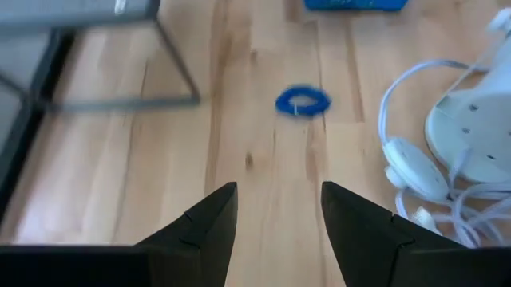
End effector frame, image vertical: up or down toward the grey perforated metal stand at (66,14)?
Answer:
up
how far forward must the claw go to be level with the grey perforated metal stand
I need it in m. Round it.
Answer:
0.12
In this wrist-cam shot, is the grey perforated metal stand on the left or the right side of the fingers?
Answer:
left
